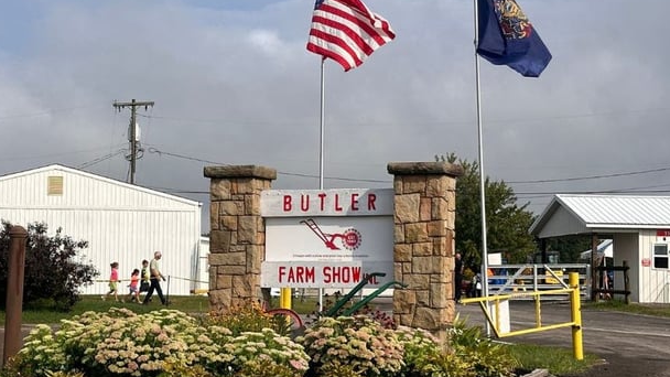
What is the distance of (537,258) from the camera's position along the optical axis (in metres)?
60.2

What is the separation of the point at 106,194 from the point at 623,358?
3022 centimetres

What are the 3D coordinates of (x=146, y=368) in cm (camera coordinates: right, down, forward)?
(-183, 175, 1057)

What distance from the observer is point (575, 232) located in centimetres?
3900

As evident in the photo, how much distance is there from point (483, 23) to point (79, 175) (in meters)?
27.7

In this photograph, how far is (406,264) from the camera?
13.8 m

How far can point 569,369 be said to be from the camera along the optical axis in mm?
14445

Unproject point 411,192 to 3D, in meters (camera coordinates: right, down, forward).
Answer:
(0.97, 0.05, 13.86)

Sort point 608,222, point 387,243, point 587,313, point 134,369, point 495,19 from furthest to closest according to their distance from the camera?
point 608,222
point 587,313
point 495,19
point 387,243
point 134,369

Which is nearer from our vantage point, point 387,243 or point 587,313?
point 387,243

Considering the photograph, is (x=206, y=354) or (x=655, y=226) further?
(x=655, y=226)

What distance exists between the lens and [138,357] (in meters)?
10.7

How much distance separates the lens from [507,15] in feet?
62.7

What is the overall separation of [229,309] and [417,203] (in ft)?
8.89

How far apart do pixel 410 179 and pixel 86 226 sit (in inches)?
1237

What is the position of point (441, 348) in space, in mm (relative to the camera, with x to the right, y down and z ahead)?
(1274, 1921, 13089)

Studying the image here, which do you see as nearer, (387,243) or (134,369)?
(134,369)

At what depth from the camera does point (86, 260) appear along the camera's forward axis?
43.4 meters

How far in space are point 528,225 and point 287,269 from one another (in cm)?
3955

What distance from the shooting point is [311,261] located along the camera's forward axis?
47.8 feet

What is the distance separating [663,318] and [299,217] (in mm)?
17193

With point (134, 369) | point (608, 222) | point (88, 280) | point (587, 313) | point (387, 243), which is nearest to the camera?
point (134, 369)

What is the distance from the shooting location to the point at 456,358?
12.3 metres
